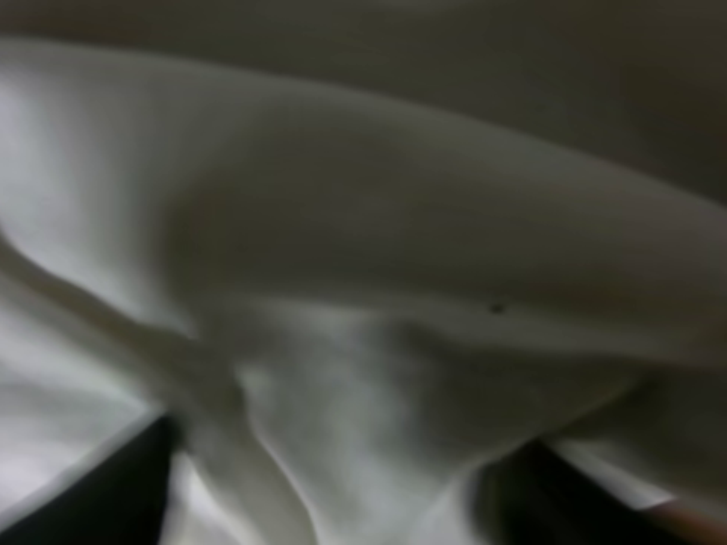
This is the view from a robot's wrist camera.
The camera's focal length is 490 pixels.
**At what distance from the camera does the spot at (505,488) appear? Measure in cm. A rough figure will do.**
About 8 centimetres

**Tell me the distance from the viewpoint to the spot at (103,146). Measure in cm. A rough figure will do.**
About 8 centimetres

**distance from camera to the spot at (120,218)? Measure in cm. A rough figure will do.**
About 9 centimetres

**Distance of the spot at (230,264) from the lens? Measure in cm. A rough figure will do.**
About 9 centimetres

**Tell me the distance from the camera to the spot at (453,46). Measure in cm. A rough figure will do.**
About 7 centimetres

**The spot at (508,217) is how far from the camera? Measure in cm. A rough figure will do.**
About 8 centimetres

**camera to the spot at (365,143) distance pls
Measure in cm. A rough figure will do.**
About 8 centimetres

